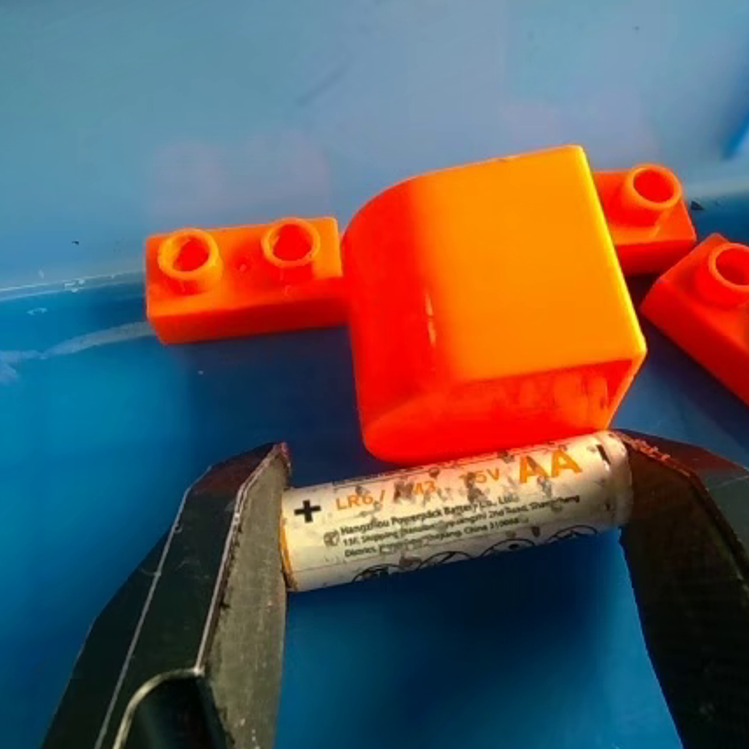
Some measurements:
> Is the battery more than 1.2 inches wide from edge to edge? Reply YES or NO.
NO
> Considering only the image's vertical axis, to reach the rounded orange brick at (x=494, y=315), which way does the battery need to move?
Up
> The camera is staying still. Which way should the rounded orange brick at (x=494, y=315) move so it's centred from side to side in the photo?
Left
